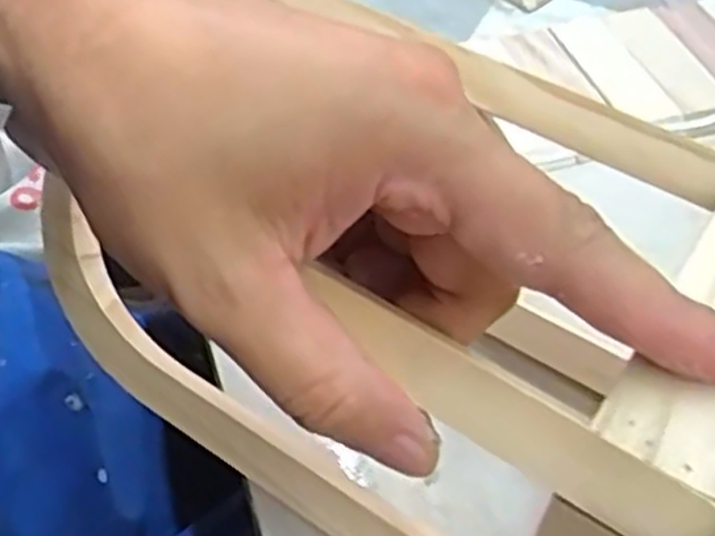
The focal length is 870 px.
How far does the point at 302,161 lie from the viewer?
0.18 metres

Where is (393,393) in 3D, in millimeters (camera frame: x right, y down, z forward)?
(7, 27, 195)

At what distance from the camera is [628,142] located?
253 mm

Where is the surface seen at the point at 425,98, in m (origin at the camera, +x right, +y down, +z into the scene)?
(0.013, -0.034, 0.172)

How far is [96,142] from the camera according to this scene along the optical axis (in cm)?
18.2

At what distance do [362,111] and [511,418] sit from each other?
7.3 cm

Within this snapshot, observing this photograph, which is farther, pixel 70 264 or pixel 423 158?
pixel 70 264

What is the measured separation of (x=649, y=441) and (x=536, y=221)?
0.05m

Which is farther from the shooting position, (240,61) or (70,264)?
(70,264)

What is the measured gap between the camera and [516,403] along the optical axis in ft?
0.62

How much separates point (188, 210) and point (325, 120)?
34 mm

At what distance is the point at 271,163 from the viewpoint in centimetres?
17.7

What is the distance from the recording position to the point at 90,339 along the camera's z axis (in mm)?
318

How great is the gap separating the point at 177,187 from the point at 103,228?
0.087 ft

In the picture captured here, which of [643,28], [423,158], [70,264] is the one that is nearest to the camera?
[423,158]

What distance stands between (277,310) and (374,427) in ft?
0.11

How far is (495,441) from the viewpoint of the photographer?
191 millimetres

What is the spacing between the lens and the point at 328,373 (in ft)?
0.62

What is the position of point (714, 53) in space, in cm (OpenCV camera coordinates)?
(18.4, -11.2, 46.2)

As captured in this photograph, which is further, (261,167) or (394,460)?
(394,460)

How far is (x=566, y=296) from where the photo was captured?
0.19 m

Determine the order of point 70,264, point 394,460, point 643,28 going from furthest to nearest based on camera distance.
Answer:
point 643,28, point 70,264, point 394,460

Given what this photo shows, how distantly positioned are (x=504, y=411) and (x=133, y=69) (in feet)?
0.36
